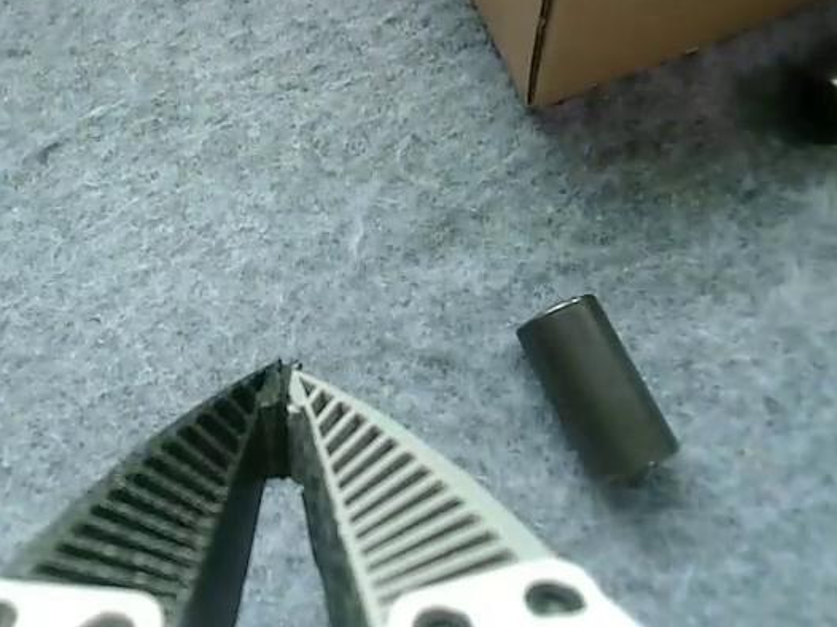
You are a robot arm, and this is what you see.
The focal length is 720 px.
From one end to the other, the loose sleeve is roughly 3.4 cm.
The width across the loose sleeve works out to 1.7 cm.
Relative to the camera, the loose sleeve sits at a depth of 13.7 cm.
